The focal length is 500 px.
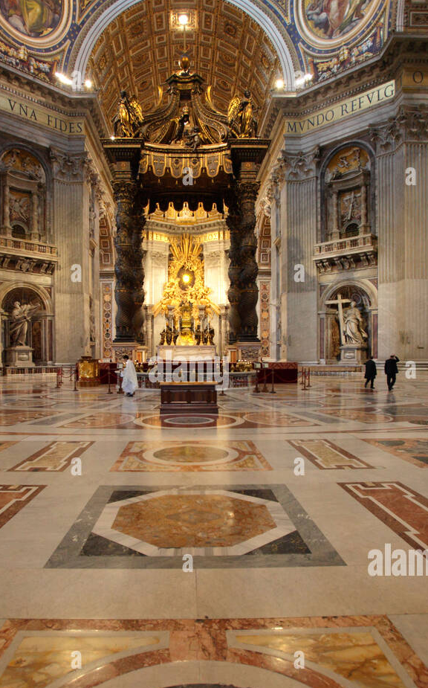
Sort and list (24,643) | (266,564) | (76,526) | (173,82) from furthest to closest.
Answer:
1. (173,82)
2. (76,526)
3. (266,564)
4. (24,643)

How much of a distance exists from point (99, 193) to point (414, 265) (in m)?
15.4

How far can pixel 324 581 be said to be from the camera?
180 centimetres

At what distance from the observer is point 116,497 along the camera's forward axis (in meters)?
2.90

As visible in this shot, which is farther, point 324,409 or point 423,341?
point 423,341

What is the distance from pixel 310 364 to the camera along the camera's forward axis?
2052cm

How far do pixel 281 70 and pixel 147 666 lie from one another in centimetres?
2528

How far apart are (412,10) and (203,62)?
12268 mm

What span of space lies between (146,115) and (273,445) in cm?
1422

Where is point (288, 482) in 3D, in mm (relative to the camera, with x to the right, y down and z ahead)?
(498, 929, 3293)

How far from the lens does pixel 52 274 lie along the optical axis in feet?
67.8

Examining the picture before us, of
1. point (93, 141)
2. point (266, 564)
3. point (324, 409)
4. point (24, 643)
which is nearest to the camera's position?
point (24, 643)

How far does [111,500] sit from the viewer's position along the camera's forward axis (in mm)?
2849

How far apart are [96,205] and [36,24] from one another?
7252mm

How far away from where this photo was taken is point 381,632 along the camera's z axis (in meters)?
1.45

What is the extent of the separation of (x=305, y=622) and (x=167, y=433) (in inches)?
156

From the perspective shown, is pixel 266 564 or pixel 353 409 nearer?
pixel 266 564

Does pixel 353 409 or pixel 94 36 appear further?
pixel 94 36

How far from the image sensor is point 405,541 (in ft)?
7.25

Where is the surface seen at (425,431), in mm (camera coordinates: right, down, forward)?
(2317, 982, 5562)

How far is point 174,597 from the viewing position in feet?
5.45

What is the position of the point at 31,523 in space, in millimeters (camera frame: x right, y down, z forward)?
(-929, 916, 2423)

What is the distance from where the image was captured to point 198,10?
81.3 feet
